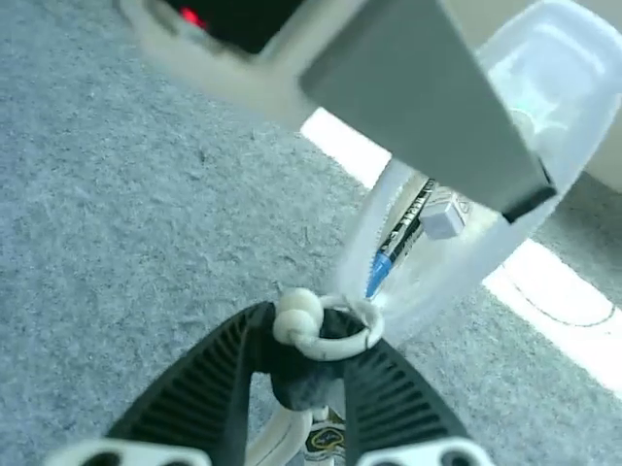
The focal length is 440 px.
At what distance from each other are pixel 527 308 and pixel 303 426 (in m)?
0.262

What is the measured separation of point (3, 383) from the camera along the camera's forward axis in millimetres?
228

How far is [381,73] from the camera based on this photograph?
0.064 m

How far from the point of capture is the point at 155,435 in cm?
7.8

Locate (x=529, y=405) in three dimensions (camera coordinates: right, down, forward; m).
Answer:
(0.131, 0.108, 0.277)

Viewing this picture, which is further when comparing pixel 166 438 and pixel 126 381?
pixel 126 381

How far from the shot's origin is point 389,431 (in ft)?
0.263

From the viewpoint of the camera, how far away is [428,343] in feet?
0.958

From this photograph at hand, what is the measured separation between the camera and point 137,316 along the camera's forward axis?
0.266 metres

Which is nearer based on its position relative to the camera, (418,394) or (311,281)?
(418,394)

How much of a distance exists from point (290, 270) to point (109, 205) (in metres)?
0.137

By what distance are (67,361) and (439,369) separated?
22.0cm

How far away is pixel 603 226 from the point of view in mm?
408

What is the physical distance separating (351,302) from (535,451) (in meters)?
0.218

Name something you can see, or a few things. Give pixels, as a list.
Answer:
- pouch (544,58)
- small white block (442,216)
- blue-tipped pen (389,259)

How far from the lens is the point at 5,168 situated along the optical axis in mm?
317

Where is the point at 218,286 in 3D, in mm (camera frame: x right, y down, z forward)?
(-68, 35, 289)

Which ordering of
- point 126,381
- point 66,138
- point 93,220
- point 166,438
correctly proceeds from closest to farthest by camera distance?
point 166,438 < point 126,381 < point 93,220 < point 66,138
